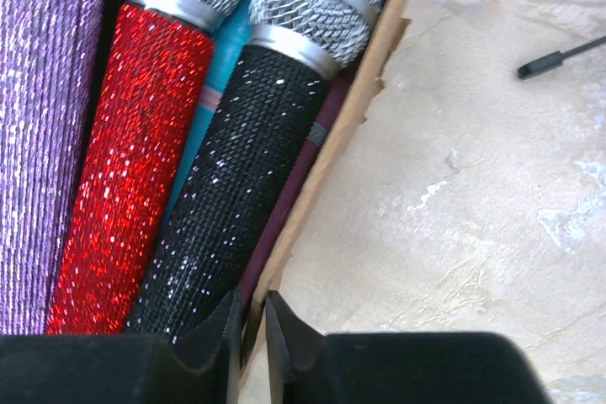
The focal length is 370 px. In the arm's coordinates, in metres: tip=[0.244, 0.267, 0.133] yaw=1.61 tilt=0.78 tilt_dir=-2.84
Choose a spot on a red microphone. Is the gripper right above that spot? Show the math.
Red microphone: pixel (162, 46)
Spot straight below the gripper: (253, 296)
Gap right in the image ≈ -0.029 m
Gap up in the image ≈ 0.095 m
Image right, in the arm's axes = (cos(yaw), sin(yaw)) = (cos(1.61), sin(1.61)) = (-0.039, 0.999)
Image up, in the arm's axes = (-sin(yaw), cos(yaw)) = (-0.999, -0.039)
Move = gap right × image right + gap up × image up = -0.029 × (-0.039, 0.999) + 0.095 × (-0.999, -0.039) = (-0.094, -0.033) m
New position = tip + move = (0.244, 0.267) + (-0.094, -0.033) = (0.150, 0.234) m
Distance to move = √((-0.094)² + (-0.033)²) = 0.100 m
Lined up (within 0.02 m)? 0.100 ≥ 0.02, so no
